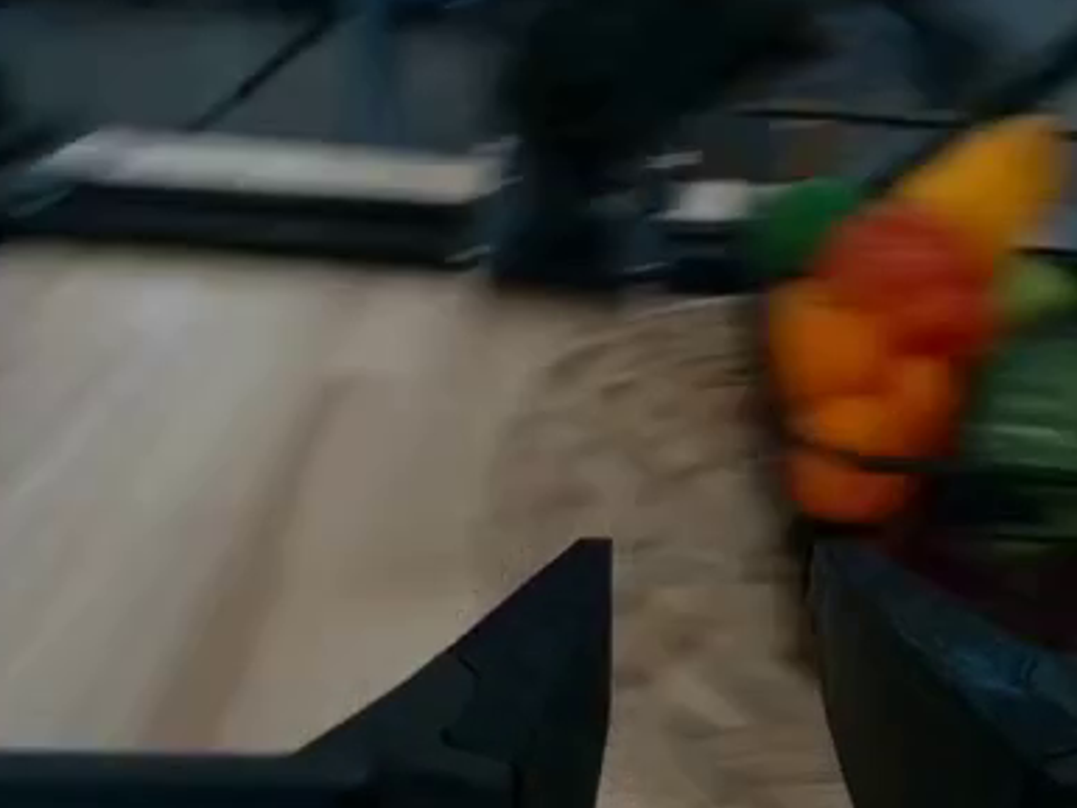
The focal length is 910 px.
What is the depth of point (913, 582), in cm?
9.2
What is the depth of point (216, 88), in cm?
316.8
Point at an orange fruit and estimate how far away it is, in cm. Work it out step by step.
Position in the image: (832, 350)
Opposite edges: (769, 350), (879, 327)
Apparent size = √((879 - 769)² + (350 - 327)²) = 112 px
Real size ≈ 4.3 cm
Depth = focal length · real size / apparent size = 910 · 4.3 / 112 = 34.9 cm
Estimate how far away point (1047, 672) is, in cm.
7.2
